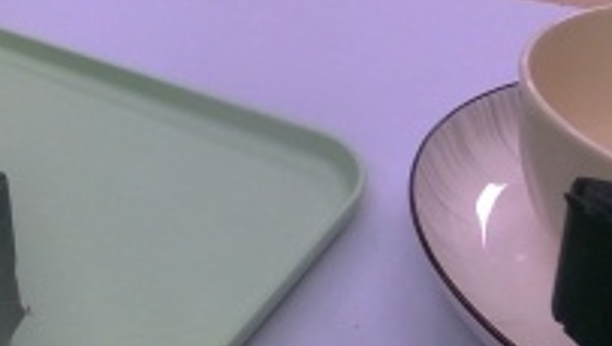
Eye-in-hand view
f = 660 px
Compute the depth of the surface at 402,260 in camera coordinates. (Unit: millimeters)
Estimated at 242 mm.
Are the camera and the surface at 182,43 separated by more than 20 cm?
Yep.
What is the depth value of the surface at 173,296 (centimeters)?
The surface at 173,296 sits about 22.1 cm away.
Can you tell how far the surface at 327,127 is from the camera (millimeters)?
I'd say 311 mm.
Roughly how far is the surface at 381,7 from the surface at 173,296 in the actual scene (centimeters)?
The distance is about 26.3 cm.
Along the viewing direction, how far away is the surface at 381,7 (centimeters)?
Roughly 42.0 cm from the viewpoint.
